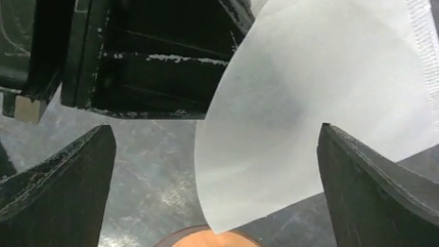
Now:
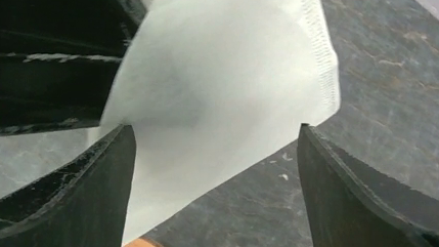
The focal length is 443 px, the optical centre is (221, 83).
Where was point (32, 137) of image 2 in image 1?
[155, 138]
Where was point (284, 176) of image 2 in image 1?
hidden
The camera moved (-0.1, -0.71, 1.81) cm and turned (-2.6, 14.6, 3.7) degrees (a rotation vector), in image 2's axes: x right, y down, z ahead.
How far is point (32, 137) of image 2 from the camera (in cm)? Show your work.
Match in image 1: (155, 138)
Lens distortion: small
With the camera's turn undone = (155, 138) rotated by (2.6, -14.6, -3.7) degrees = (36, 129)
Disparity in y = 129 - 137 = -8 px, too small to triangulate
Depth ~ 51.8 cm
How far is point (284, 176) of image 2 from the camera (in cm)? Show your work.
Match in image 1: hidden, so can't triangulate
Depth ~ 54.3 cm
